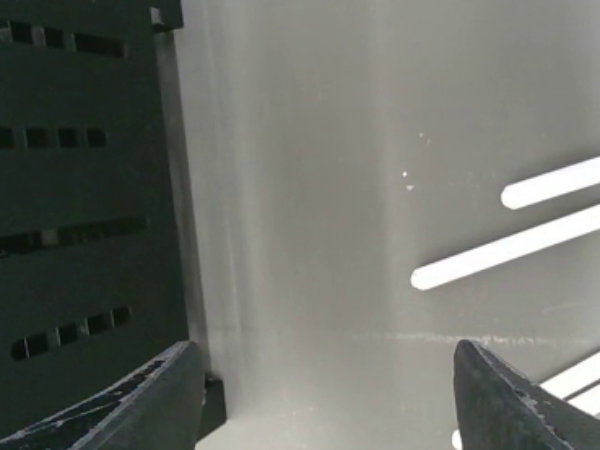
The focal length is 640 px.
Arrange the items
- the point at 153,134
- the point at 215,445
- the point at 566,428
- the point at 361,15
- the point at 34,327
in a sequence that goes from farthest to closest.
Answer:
the point at 215,445, the point at 153,134, the point at 361,15, the point at 34,327, the point at 566,428

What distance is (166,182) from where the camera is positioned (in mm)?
257

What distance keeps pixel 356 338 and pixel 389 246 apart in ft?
0.131

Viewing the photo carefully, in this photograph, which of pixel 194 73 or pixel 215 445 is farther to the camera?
pixel 215 445

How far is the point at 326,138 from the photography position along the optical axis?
243 mm

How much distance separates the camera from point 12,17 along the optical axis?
199 millimetres

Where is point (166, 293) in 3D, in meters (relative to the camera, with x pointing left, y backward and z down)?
(0.052, -0.253, 0.027)

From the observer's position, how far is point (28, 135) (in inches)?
7.94

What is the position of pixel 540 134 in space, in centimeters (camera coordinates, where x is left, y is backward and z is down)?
(-7.9, -20.6, -3.0)

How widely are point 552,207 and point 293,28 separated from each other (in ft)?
0.378

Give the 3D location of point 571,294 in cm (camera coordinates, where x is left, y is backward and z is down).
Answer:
(-9.1, -20.6, 2.3)

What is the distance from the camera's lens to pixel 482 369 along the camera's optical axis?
0.390 feet

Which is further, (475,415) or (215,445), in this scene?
(215,445)

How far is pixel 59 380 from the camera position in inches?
8.04

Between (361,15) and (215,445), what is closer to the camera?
(361,15)

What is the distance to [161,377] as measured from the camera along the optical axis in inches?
4.51

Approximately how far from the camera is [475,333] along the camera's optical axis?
0.224 meters

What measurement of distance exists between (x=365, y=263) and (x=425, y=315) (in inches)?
1.18

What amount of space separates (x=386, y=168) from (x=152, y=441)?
0.150 m

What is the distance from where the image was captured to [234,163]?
264 mm

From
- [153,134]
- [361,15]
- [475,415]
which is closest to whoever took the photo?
[475,415]

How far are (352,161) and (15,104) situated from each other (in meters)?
0.113
